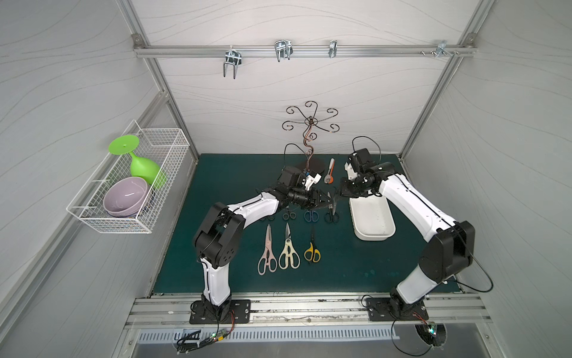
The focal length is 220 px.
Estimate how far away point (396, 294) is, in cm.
67.1
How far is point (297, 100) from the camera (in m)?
1.005
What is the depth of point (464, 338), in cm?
71.4
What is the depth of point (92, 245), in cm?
61.9
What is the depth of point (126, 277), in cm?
73.8
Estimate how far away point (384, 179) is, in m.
0.575
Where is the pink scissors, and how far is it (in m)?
(269, 260), 0.863 m
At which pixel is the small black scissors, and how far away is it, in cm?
(293, 215), 99.0 cm
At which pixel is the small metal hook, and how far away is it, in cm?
(332, 52), 79.1 cm
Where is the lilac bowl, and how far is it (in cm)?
(125, 198), 63.6 cm
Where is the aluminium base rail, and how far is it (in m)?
(145, 311), 0.765 m
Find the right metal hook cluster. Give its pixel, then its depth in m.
(441, 48), 0.775 m
